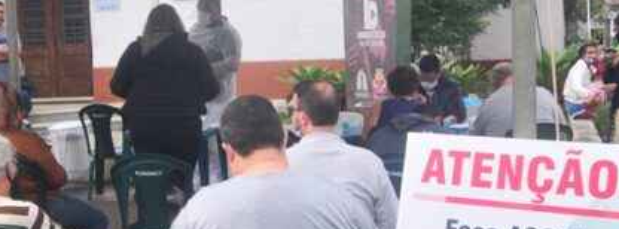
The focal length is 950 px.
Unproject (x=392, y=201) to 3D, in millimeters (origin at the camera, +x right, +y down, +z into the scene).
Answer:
(291, 310, 3433)

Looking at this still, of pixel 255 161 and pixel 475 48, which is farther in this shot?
pixel 475 48

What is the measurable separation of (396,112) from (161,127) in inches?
57.6

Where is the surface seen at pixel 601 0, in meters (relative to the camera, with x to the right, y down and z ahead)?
(11.94, -4.68, 40.12)

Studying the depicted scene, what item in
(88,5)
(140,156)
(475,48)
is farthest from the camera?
(475,48)

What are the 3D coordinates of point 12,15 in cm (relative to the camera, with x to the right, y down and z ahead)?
(-228, -76, 714)

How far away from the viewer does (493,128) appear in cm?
584

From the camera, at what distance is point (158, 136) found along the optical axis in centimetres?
576

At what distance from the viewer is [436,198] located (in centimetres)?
326

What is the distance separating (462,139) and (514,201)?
268mm

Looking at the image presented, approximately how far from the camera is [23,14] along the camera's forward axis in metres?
14.2

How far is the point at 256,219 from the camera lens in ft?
8.92

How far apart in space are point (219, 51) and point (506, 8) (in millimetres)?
14457

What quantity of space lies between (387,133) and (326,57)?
829 cm

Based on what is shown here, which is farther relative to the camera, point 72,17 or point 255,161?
point 72,17

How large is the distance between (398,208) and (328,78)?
9.35m

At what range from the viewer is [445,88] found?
6.76m

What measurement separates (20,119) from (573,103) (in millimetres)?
7112

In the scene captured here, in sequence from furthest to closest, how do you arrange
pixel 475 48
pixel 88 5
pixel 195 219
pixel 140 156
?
pixel 475 48 > pixel 88 5 > pixel 140 156 > pixel 195 219

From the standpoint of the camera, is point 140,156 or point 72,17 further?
point 72,17

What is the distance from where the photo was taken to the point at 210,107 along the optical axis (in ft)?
23.8

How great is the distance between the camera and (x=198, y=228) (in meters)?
2.75

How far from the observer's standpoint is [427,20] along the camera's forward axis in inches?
642
